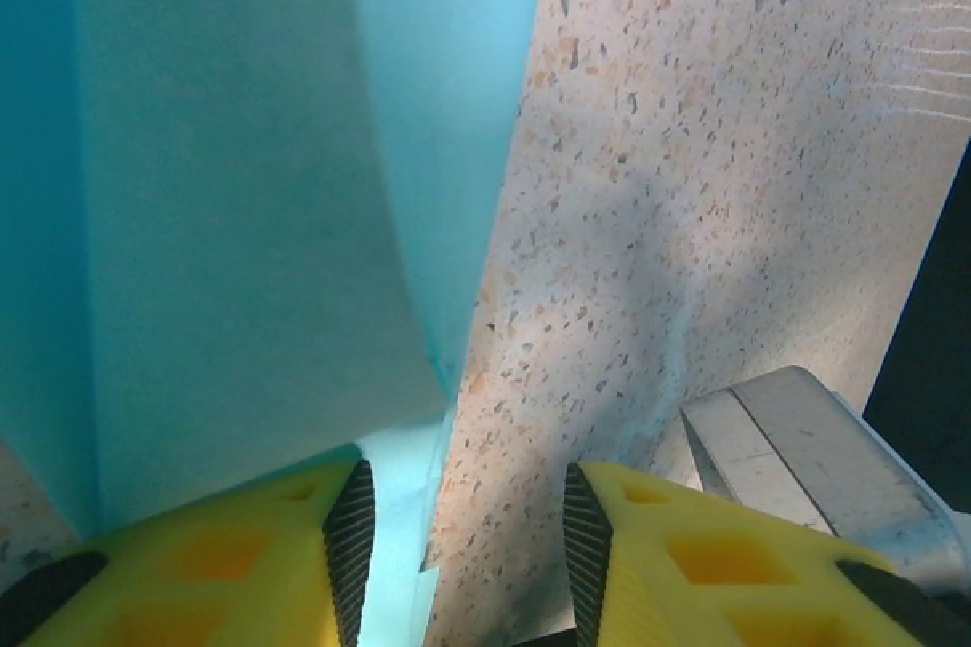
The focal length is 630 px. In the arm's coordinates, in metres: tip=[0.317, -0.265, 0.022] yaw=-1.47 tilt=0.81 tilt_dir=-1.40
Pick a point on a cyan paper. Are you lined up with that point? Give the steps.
Cyan paper: pixel (252, 199)
Where the gripper would land if it went straight down: (416, 455)
Error right in the picture ≈ -0.022 m
Error up in the picture ≈ 0.049 m
Picture right, in the arm's axes = (cos(yaw), sin(yaw)) = (cos(-1.47), sin(-1.47)) = (0.101, -0.995)
Picture up, in the arm's axes = (-sin(yaw), cos(yaw)) = (0.995, 0.101)
Move = error right · picture right + error up · picture up = -0.022 · (0.101, -0.995) + 0.049 · (0.995, 0.101) = (0.047, 0.027) m
Target = tip + move = (0.317, -0.265) + (0.047, 0.027) = (0.364, -0.238) m
Length of the move = √(0.047² + 0.027²) = 0.054 m
Lined up (within 0.02 m)? 0.054 ≥ 0.02, so no
